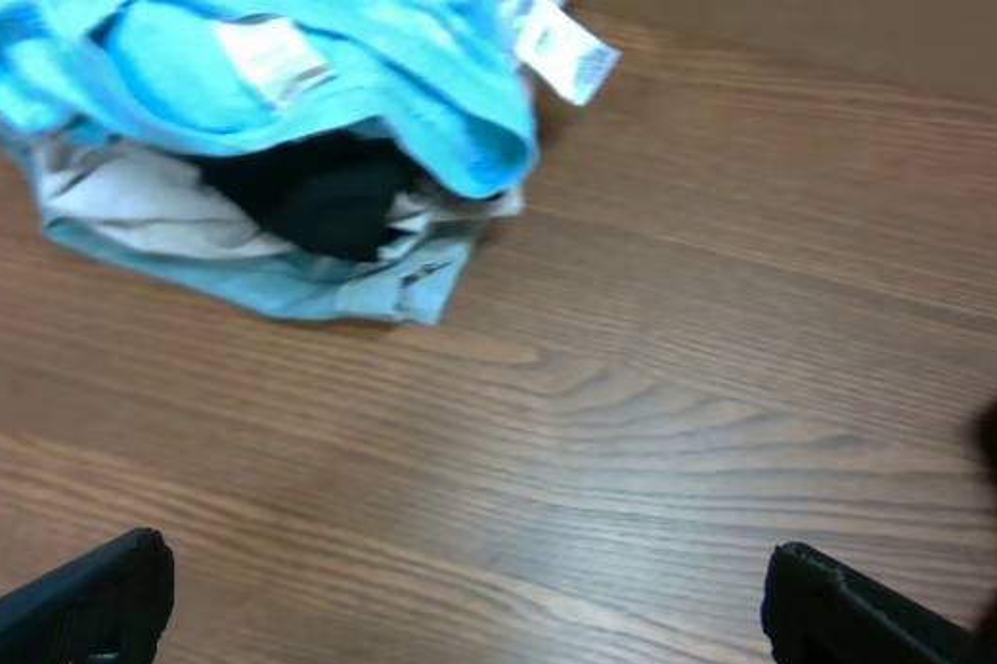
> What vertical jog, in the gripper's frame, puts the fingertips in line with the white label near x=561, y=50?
up: 2.7 inches
